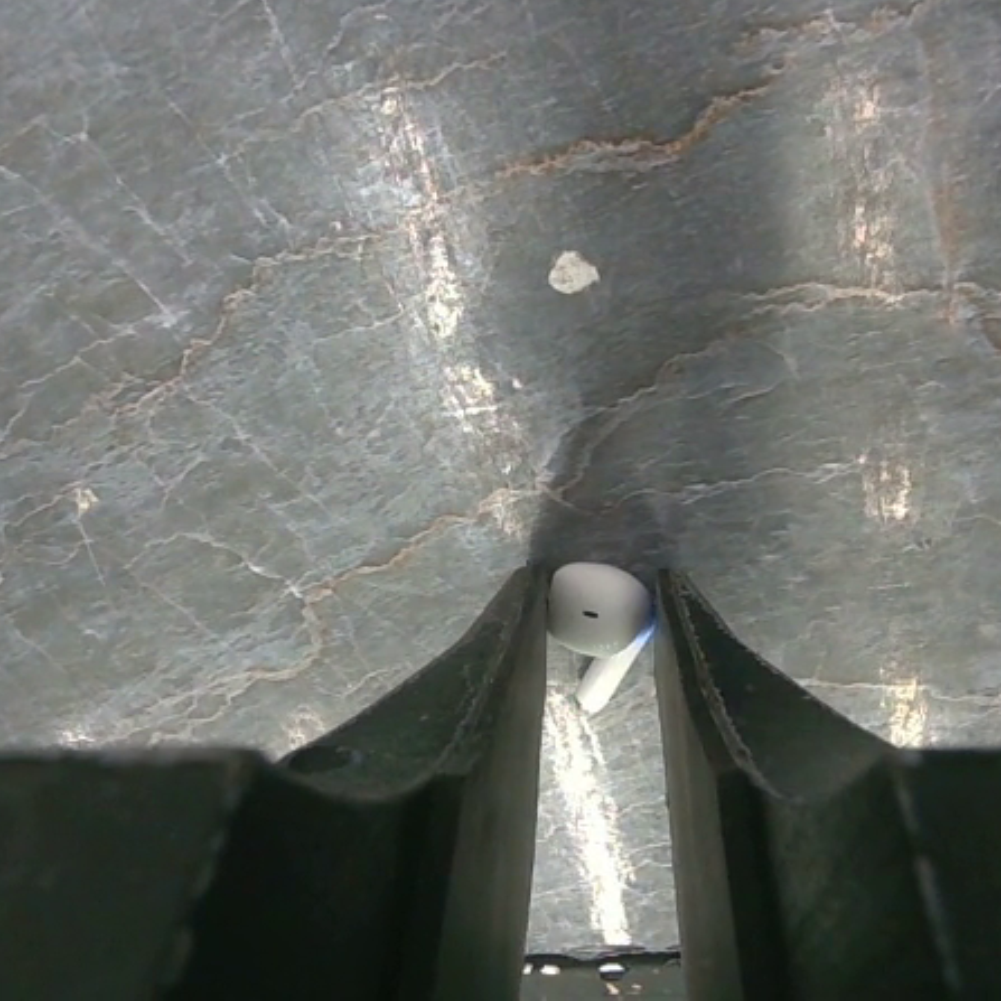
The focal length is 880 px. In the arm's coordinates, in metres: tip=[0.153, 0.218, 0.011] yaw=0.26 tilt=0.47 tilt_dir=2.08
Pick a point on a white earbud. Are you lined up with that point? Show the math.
White earbud: at (601, 607)
Going straight down, the gripper lands at: (602, 587)
Gap right in the picture ~ 0.000 m
Gap up in the picture ~ -0.002 m
Picture right, in the arm's axes = (cos(yaw), sin(yaw)) = (cos(0.26), sin(0.26)) = (0.966, 0.257)
Picture up, in the arm's axes = (-sin(yaw), cos(yaw)) = (-0.257, 0.966)
Move = gap right * picture right + gap up * picture up = 0.000 * (0.966, 0.257) + (-0.002) * (-0.257, 0.966) = (0.001, -0.002) m
Target = tip + move = (0.153, 0.218) + (0.001, -0.002) = (0.154, 0.216) m
Distance to move = sqrt(0.001**2 + (-0.002)**2) = 0.002 m
Lined up (within 0.02 m)? 0.002 < 0.02, so yes
